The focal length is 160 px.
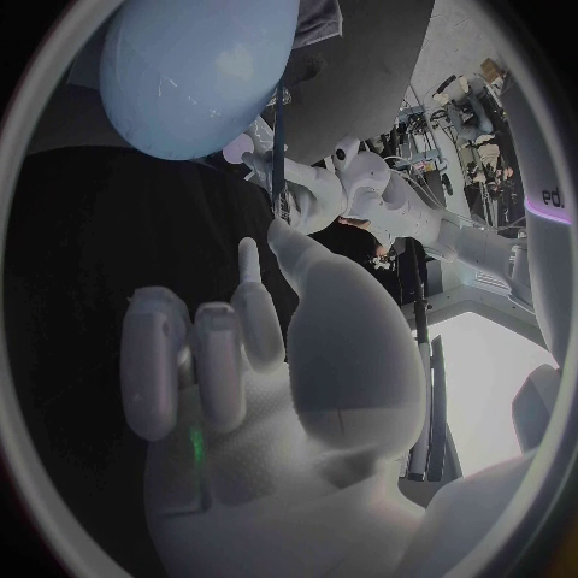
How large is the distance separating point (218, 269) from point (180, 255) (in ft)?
0.764

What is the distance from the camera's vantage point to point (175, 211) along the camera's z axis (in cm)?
61.8

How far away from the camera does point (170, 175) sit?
600 millimetres

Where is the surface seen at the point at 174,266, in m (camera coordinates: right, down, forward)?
(-0.467, -0.072, 0.586)

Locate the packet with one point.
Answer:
(279, 145)

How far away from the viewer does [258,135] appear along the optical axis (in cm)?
33.5

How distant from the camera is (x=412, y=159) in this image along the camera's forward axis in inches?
35.20

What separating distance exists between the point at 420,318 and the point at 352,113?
0.623 meters

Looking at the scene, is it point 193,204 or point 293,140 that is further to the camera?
point 193,204

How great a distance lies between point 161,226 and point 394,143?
1.041 m

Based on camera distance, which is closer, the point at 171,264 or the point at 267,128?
the point at 267,128

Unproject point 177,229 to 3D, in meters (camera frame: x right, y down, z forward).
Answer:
(-0.488, -0.214, 0.624)

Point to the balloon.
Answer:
[199, 72]

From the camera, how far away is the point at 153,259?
0.504 metres

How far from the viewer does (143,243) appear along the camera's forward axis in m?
0.470

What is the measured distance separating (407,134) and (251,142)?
157.6cm

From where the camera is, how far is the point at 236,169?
41.0cm

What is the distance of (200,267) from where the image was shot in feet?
2.354
